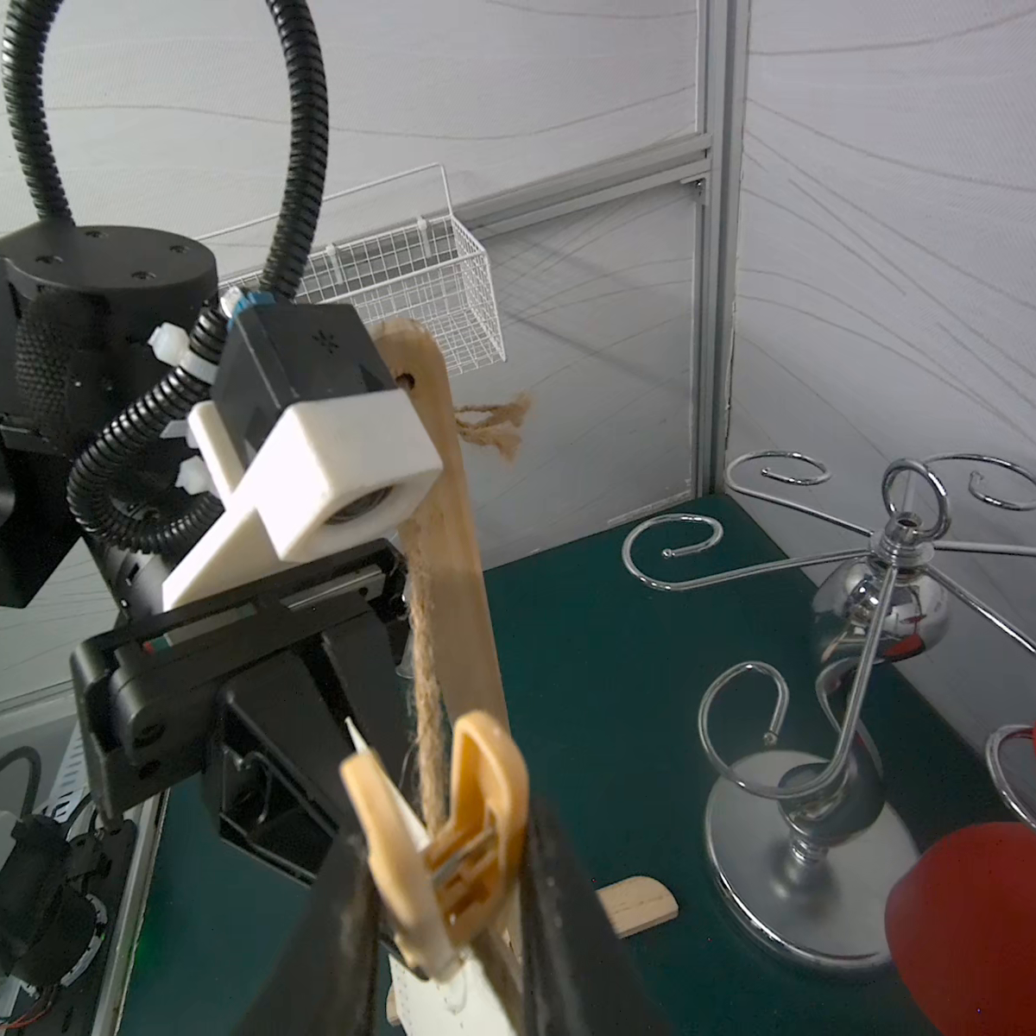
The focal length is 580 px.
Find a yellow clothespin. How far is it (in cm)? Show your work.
Location: (448, 879)
Edge pixels: (369, 868), (526, 820)
Size in pixels = √((526 − 369)² + (868 − 820)²) = 164 px
Actual size ≈ 2.1 cm
Depth = focal length × actual size / size in pixels = 580 × 2.1 / 164 = 7.4 cm
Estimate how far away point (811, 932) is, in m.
0.41
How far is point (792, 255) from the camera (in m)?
0.53
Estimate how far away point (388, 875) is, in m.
0.07
